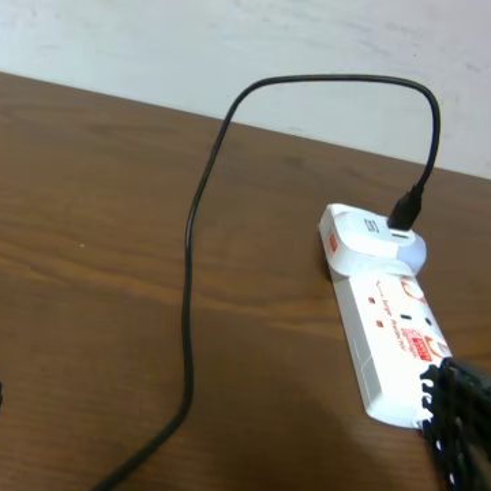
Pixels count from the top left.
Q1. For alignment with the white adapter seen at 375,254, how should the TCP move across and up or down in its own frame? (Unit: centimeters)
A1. right 12.3, down 6.6

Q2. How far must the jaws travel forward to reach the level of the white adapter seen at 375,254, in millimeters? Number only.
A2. 210

